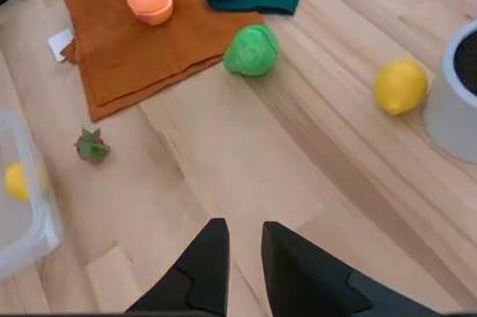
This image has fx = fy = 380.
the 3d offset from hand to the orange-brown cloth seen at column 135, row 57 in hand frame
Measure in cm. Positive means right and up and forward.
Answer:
[-9.3, +2.4, +40.0]
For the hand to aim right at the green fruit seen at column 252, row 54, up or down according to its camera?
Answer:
up
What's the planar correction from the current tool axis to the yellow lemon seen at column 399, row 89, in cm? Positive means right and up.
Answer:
[+16.0, +0.9]
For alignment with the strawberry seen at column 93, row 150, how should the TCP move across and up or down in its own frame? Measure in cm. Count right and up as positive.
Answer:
[-12.8, -6.7]
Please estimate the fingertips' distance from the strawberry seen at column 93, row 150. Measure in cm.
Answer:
33.4
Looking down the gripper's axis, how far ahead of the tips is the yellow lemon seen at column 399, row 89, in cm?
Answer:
23.5
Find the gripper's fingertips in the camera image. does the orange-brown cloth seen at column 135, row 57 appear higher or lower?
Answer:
higher
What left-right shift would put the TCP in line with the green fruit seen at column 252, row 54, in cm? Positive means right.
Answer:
+4.1
